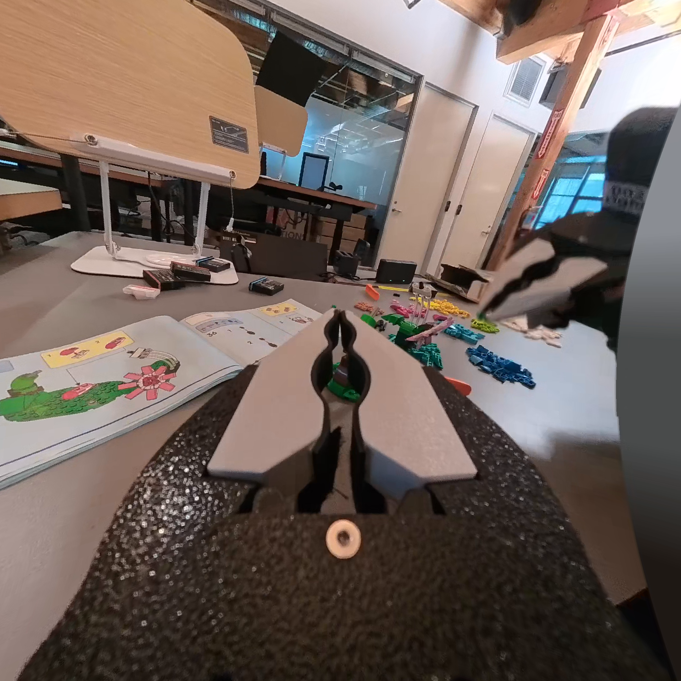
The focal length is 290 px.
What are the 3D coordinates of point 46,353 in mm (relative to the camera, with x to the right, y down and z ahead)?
(-243, 10, 236)

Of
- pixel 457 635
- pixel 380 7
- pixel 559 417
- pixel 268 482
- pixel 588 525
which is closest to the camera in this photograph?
pixel 457 635

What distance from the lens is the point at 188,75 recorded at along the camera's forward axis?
0.43m

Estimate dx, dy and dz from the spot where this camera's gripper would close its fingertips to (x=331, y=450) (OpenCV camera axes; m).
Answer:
(-0.007, 0.096, 0.058)

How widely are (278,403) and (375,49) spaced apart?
4.61 metres

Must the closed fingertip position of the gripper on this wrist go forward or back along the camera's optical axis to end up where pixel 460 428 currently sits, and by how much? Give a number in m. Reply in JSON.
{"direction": "back", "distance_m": 0.078}

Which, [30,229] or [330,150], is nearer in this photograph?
[30,229]

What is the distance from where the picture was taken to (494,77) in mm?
3826

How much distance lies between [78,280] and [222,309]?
18.7 centimetres

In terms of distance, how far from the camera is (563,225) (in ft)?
0.89

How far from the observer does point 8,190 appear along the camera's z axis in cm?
42.5

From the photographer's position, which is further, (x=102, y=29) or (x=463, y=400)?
(x=102, y=29)

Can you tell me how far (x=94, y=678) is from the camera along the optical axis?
0.04 meters

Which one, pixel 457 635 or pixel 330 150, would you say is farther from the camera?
pixel 330 150

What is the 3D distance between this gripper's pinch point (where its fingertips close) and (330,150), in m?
4.24

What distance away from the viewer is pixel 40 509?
0.14m

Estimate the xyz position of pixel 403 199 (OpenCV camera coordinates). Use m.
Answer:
(0.946, -2.101, 4.268)

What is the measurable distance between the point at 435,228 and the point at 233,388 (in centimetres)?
520.7

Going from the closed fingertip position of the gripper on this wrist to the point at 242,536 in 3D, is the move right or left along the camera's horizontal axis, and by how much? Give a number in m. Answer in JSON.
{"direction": "left", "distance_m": 0.017}

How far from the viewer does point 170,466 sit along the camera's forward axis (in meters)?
0.07

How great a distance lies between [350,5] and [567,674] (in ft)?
15.20

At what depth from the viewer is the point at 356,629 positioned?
40 mm

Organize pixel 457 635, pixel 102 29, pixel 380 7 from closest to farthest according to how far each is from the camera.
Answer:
1. pixel 457 635
2. pixel 102 29
3. pixel 380 7

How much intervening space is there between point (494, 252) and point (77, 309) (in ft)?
13.84

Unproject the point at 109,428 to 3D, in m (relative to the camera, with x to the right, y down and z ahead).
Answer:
(-0.149, 0.057, 0.185)

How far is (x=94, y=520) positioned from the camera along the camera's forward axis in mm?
140
